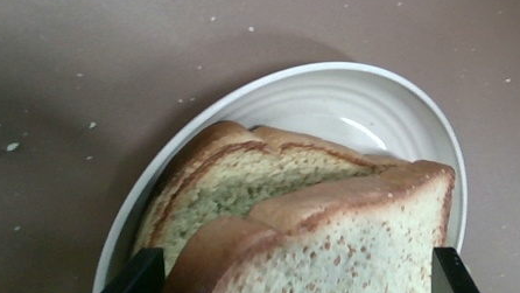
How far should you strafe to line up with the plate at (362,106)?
Right 2.8 centimetres.

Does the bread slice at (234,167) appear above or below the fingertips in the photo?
Above.

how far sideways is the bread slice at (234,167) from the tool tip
Left 2.9 centimetres.

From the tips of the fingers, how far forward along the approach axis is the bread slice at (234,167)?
2.6 centimetres.

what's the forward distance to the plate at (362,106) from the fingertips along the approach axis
7.5 centimetres.

